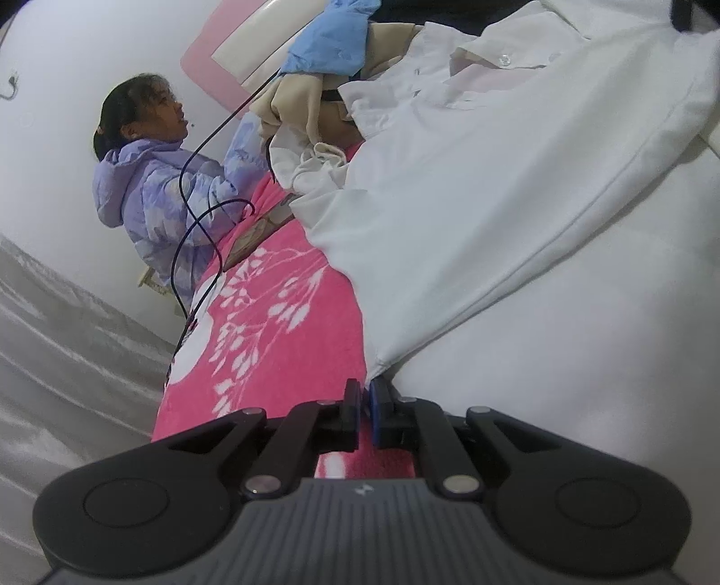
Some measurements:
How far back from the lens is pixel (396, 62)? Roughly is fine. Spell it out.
Thirty-three centimetres

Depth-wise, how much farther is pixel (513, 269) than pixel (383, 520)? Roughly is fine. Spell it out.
Nine centimetres

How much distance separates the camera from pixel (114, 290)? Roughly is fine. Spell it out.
One hundred twenty-one centimetres

